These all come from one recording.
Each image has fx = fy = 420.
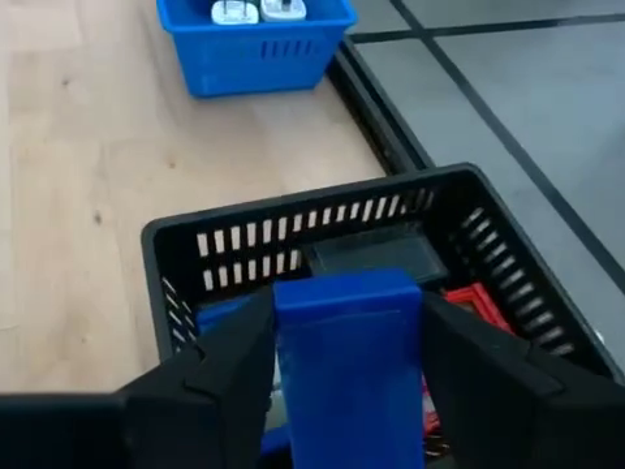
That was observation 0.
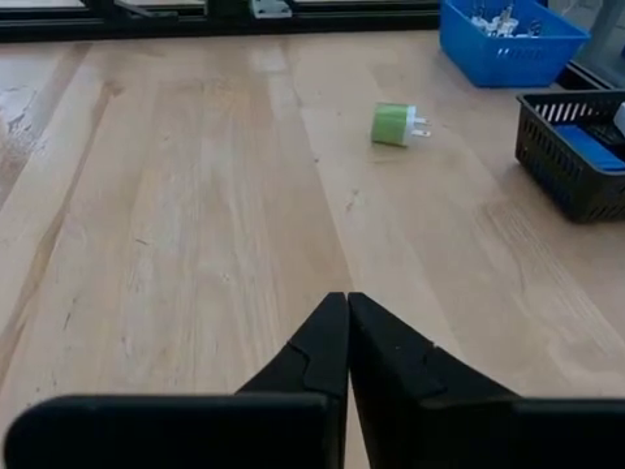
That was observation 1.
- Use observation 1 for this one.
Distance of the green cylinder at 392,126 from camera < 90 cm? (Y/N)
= Y.
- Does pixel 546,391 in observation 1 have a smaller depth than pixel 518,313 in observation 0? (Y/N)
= N.
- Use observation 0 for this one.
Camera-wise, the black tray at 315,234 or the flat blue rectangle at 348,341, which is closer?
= flat blue rectangle
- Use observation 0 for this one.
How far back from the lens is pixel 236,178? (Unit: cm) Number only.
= 23.8
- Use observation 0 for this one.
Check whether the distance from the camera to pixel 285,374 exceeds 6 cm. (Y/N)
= Y.
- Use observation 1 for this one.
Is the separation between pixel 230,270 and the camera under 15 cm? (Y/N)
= N.
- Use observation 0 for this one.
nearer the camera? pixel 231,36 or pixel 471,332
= pixel 471,332
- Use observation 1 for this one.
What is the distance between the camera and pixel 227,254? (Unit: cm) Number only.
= 27.7
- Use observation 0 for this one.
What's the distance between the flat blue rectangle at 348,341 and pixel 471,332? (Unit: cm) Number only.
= 2.8
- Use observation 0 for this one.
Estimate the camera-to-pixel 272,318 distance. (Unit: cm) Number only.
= 9.4
